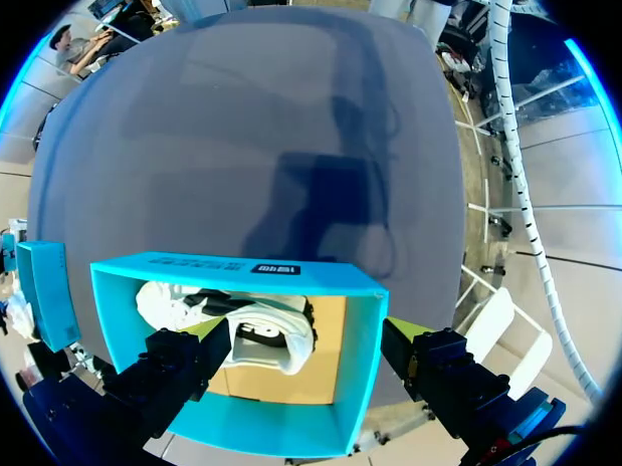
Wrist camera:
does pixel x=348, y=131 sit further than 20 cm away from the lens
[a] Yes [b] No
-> [a]
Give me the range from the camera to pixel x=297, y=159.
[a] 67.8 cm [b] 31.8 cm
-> [b]
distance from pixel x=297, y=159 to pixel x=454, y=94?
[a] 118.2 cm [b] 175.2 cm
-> [b]
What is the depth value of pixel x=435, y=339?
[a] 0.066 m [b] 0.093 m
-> [a]
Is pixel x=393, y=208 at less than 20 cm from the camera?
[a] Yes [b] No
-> [b]
